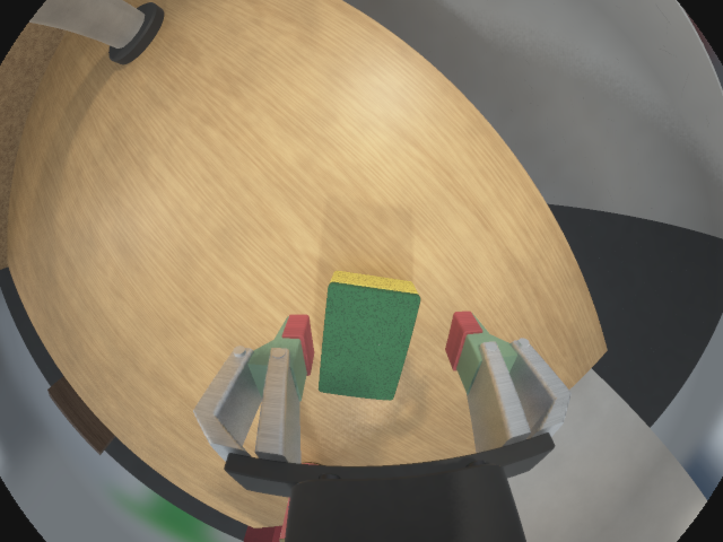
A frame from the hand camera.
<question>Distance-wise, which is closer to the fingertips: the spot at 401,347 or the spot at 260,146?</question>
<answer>spot at 401,347</answer>
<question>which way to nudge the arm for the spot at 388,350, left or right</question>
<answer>right</answer>
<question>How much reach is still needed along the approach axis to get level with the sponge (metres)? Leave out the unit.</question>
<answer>0.067</answer>
